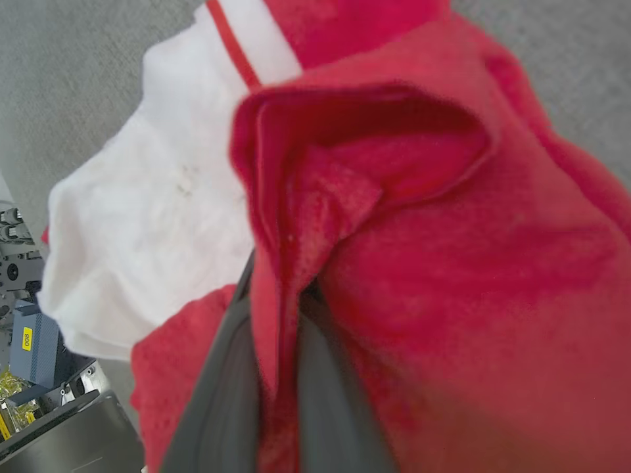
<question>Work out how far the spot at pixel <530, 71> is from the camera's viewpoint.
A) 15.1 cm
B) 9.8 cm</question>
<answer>B</answer>
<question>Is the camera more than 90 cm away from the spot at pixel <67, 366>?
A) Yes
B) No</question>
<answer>B</answer>
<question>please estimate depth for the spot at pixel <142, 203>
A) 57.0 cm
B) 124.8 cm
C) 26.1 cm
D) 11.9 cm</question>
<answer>D</answer>
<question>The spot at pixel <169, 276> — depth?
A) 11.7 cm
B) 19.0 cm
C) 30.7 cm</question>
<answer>A</answer>
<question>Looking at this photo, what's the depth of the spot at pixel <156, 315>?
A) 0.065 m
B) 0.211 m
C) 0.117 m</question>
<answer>C</answer>
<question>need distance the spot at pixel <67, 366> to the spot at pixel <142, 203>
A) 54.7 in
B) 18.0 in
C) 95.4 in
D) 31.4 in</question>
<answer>B</answer>
